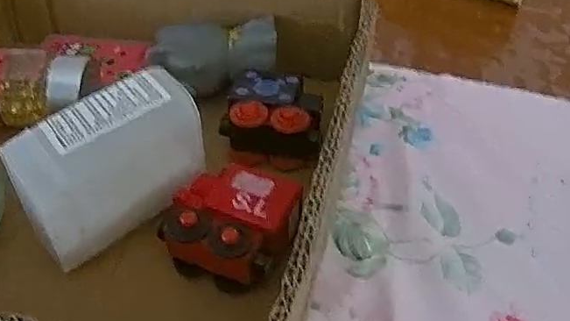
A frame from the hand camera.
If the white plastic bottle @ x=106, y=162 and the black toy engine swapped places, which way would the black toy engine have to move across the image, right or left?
left
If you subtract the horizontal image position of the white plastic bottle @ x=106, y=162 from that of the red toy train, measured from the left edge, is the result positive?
yes
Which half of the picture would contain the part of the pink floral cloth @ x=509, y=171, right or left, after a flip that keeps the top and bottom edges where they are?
left
